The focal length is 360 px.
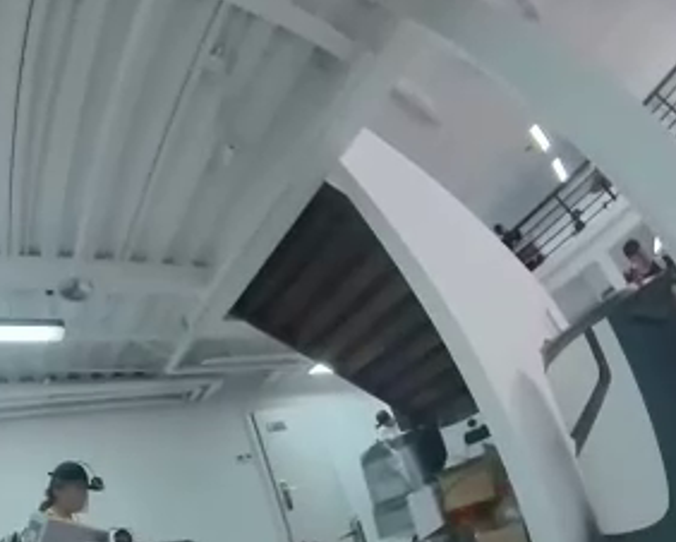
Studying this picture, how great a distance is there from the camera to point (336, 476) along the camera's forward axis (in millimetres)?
4072

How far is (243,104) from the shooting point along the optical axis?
1.81 m

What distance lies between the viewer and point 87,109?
135.6cm

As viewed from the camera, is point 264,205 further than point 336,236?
No

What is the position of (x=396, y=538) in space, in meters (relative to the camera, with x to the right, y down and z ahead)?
(0.552, 1.758, 2.183)

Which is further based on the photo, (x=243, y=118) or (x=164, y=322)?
(x=164, y=322)

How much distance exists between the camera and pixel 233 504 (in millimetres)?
2953

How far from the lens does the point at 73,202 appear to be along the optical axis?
1600 millimetres

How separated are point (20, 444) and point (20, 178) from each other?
2.34 m

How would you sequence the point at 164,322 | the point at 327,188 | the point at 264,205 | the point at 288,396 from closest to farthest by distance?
the point at 264,205 → the point at 327,188 → the point at 164,322 → the point at 288,396

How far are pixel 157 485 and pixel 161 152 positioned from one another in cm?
279.3

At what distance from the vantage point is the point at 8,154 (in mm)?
1230

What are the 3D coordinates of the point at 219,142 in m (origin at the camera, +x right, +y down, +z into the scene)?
(-0.573, -0.698, 1.882)

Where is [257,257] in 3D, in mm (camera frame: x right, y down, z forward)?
(-498, -95, 2336)

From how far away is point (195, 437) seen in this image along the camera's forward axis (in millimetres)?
3179

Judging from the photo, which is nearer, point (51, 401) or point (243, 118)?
point (243, 118)

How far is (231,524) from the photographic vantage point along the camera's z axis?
9.183ft

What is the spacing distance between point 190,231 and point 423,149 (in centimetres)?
480.4

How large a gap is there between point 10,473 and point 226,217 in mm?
2728

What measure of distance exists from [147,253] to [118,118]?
0.94 m

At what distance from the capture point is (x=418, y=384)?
3287mm

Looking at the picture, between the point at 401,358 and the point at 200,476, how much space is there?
2182 millimetres

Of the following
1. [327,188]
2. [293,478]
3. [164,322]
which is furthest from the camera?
[293,478]
